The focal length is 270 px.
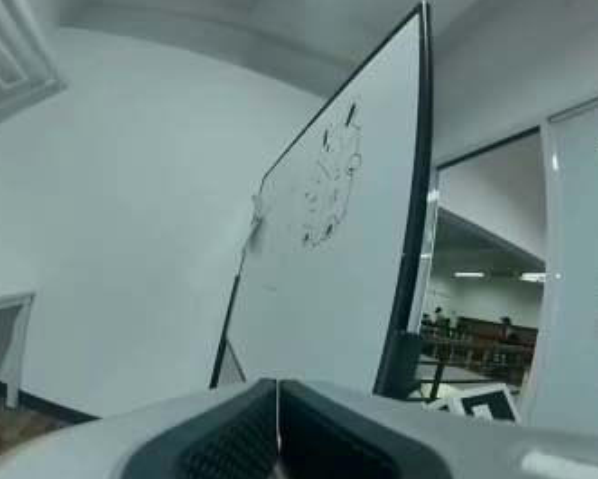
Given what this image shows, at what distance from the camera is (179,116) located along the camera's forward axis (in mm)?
1592

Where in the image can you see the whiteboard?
(333, 261)

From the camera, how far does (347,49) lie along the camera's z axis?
2212 mm

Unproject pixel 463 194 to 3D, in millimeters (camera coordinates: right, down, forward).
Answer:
(1537, -427, 2362)

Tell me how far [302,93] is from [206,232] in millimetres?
1250

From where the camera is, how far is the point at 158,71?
1568mm

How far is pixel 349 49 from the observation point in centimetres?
221.9

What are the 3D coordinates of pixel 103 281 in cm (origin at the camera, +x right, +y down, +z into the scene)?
(-113.1, 23.7, 135.1)

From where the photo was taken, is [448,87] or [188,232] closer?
[188,232]

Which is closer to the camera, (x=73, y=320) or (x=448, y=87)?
(x=73, y=320)

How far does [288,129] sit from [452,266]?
2.58m

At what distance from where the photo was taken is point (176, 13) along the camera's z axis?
5.652 feet

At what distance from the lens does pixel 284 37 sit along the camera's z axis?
200.1 centimetres

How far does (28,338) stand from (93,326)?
0.47m

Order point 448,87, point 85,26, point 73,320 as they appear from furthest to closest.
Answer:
point 448,87 > point 85,26 > point 73,320

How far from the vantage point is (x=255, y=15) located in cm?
194.8

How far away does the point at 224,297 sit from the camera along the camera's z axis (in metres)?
1.58

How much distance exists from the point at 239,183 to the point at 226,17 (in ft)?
4.98
